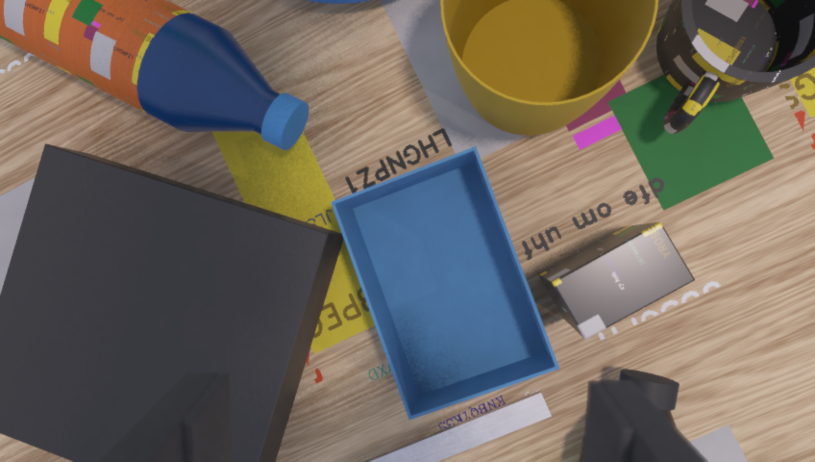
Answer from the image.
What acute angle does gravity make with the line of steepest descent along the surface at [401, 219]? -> 90°
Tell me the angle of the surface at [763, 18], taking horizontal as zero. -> 0°
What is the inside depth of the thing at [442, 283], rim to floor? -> 4.6 cm
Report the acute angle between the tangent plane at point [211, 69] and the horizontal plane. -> 29°
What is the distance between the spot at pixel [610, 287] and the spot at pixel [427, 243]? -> 12.4 cm
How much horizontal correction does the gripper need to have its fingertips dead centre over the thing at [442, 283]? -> 1.7 cm
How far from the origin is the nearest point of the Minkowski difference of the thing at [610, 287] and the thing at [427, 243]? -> 0.9 cm
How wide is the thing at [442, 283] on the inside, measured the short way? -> 8.0 cm
